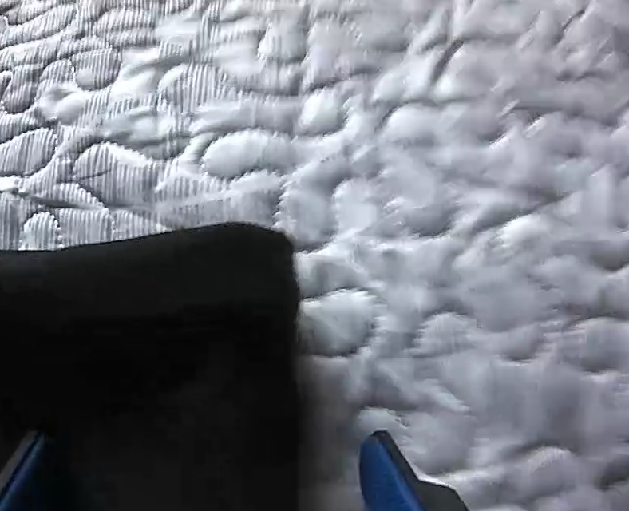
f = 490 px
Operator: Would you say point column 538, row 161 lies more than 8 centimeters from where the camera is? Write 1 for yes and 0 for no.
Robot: 1
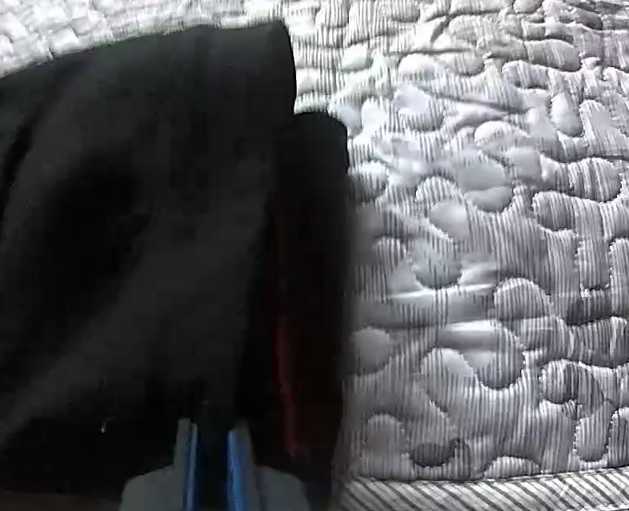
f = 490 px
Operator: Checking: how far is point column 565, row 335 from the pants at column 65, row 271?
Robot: 18.3 centimeters
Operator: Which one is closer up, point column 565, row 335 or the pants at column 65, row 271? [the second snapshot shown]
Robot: the pants at column 65, row 271
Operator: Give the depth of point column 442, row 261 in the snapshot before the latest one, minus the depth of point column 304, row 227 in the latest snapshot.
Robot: -2.3 centimeters
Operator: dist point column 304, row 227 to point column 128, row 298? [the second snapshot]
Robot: 6.2 centimeters
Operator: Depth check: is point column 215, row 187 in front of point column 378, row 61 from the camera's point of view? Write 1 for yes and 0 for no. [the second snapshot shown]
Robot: 1
